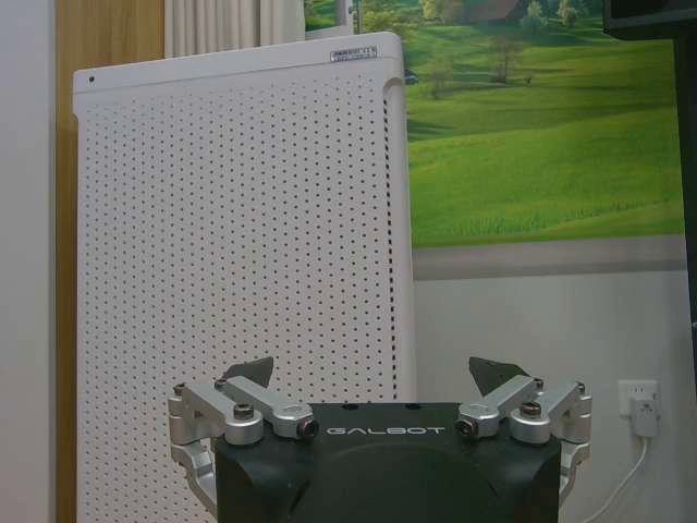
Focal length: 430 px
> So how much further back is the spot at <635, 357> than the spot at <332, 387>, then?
~15.1 in
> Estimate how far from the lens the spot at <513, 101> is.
~42.2 in
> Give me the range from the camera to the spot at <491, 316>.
~42.0 in
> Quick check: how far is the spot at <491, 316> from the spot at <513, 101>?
~21.3 in
